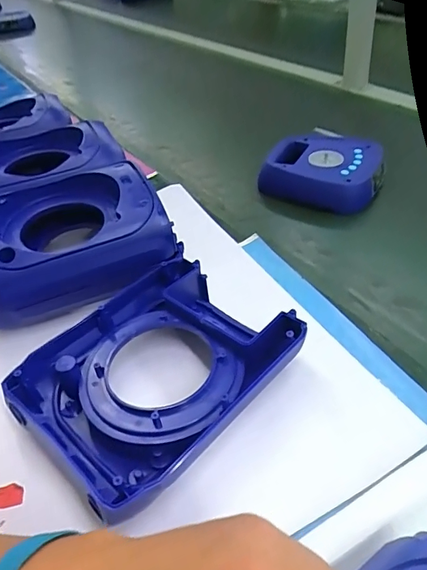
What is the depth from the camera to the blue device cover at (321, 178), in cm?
70.8
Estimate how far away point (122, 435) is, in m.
0.377
